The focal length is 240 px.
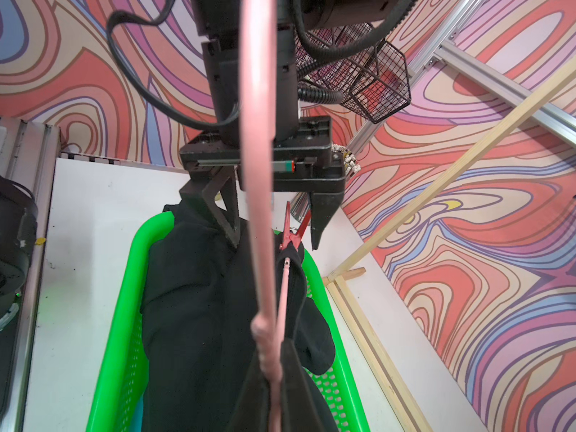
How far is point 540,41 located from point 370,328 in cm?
63.7

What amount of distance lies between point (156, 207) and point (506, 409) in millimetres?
811

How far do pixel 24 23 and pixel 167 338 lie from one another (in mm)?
430

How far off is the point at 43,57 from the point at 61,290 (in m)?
0.32

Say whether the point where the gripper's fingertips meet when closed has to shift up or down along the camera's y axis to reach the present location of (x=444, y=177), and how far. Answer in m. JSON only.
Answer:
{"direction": "up", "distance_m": 0.101}

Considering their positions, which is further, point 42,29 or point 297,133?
point 42,29

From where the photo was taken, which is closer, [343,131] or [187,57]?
[187,57]

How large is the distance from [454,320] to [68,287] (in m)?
0.76

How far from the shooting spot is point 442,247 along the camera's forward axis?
0.63 metres

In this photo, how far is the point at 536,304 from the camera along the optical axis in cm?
51.0

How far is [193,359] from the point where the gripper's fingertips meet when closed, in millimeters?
176

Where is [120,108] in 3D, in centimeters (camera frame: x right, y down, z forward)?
(-31.1, -18.5, 43.3)

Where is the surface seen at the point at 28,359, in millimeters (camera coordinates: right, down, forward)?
(-259, 134, 230)

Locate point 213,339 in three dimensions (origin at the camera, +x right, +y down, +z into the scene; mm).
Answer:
(-77, 117, 243)

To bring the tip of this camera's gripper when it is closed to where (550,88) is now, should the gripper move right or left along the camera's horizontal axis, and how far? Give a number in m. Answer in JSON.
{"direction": "right", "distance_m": 0.283}

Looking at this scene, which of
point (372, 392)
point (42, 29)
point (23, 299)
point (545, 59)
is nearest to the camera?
point (23, 299)

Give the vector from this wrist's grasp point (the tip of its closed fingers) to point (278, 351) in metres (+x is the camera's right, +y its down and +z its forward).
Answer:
(-0.004, -0.014, -0.024)

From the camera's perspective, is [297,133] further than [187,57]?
No

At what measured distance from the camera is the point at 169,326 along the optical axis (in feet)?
0.78

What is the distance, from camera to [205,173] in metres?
0.19

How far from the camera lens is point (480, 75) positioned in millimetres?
557

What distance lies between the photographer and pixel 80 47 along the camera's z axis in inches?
13.74

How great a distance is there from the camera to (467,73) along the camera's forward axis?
57.4 cm

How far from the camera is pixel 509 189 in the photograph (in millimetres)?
543

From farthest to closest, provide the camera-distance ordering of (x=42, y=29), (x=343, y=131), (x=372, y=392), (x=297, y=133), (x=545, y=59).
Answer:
(x=343, y=131) > (x=545, y=59) > (x=372, y=392) > (x=42, y=29) > (x=297, y=133)

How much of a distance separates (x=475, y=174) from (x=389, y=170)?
0.21 metres

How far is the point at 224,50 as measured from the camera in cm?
13.4
